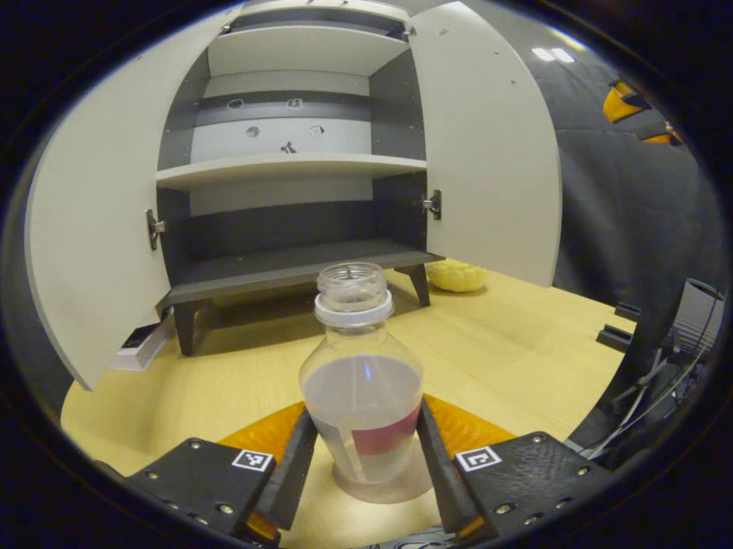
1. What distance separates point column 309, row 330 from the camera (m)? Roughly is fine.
The camera is 0.42 metres from point column 309, row 330.
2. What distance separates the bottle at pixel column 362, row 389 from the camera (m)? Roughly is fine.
The camera is 0.10 metres from the bottle at pixel column 362, row 389.
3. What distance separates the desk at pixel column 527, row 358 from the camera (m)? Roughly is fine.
The camera is 0.30 metres from the desk at pixel column 527, row 358.
